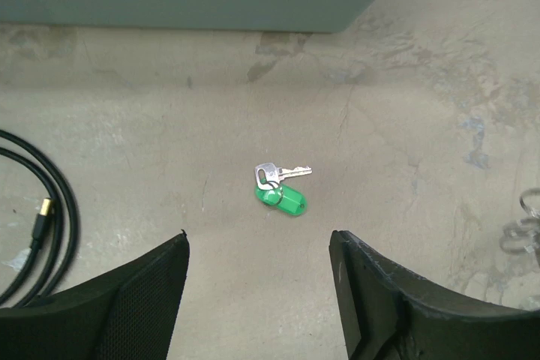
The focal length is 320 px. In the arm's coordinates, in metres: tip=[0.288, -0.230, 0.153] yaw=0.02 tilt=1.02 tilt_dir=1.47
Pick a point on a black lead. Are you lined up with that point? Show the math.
Black lead: pixel (61, 217)
Where the gripper would land if lowered straight down: (241, 236)
Error right in the picture ≈ -0.144 m
Error up in the picture ≈ 0.014 m
Picture right, in the arm's axes = (cos(yaw), sin(yaw)) = (cos(0.02), sin(0.02)) = (1.000, 0.020)
Picture up, in the arm's axes = (-sin(yaw), cos(yaw)) = (-0.020, 1.000)
Move = error right · picture right + error up · picture up = -0.144 · (1.000, 0.020) + 0.014 · (-0.020, 1.000) = (-0.144, 0.011) m
New position = tip + move = (0.288, -0.230) + (-0.144, 0.011) = (0.144, -0.219) m
Distance to move = √((-0.144)² + 0.011²) = 0.144 m
Lined up (within 0.02 m)? 0.144 ≥ 0.02, so no
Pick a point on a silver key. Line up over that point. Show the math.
Silver key: pixel (289, 172)
Where the gripper would land if lowered straight down: (241, 236)
Error right in the picture ≈ 0.041 m
Error up in the picture ≈ 0.058 m
Picture right, in the arm's axes = (cos(yaw), sin(yaw)) = (cos(0.02), sin(0.02)) = (1.000, 0.020)
Picture up, in the arm's axes = (-sin(yaw), cos(yaw)) = (-0.020, 1.000)
Move = error right · picture right + error up · picture up = 0.041 · (1.000, 0.020) + 0.058 · (-0.020, 1.000) = (0.040, 0.059) m
New position = tip + move = (0.288, -0.230) + (0.040, 0.059) = (0.328, -0.171) m
Distance to move = √(0.040² + 0.059²) = 0.071 m
Lined up before the move (within 0.02 m)? 0.071 ≥ 0.02, so no
